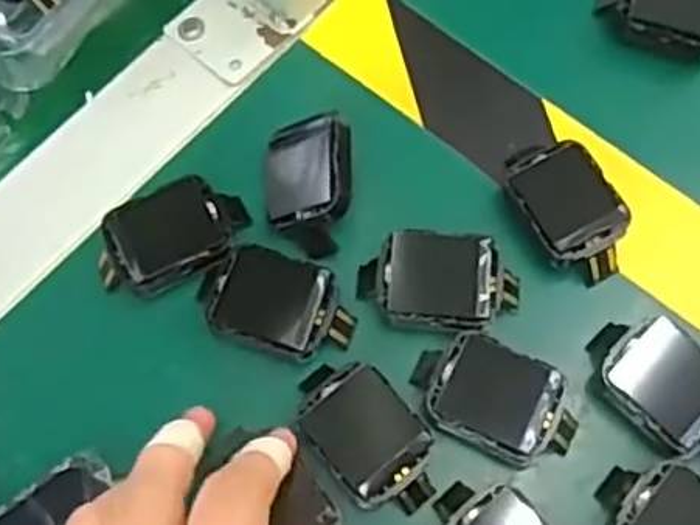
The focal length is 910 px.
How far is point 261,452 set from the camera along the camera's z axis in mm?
257

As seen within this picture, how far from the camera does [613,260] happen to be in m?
0.313

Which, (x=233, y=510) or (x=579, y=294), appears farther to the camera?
(x=579, y=294)

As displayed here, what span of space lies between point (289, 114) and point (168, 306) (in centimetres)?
8.7

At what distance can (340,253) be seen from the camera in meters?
0.322

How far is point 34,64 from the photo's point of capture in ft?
1.021

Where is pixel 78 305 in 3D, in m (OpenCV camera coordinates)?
(-0.095, 0.015, 0.319)

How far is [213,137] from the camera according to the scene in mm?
342

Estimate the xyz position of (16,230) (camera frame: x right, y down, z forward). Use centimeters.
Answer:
(-12.0, -1.1, 32.9)

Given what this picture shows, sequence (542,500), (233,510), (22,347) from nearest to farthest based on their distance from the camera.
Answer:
1. (233,510)
2. (542,500)
3. (22,347)

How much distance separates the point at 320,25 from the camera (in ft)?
1.163

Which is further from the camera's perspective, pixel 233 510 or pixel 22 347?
pixel 22 347

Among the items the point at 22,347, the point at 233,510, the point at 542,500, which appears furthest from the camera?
the point at 22,347

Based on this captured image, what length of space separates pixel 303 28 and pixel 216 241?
98 millimetres

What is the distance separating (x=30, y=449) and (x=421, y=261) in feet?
0.473

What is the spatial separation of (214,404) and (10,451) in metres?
0.069

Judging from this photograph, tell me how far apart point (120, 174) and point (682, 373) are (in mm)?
211

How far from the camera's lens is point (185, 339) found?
311 mm

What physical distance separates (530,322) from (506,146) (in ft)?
0.224

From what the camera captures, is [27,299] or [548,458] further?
[27,299]

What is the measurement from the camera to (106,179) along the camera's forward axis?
0.332 meters

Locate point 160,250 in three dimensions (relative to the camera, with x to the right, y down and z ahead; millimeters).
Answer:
(-63, -4, 304)

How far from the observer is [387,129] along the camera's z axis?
34.0 centimetres
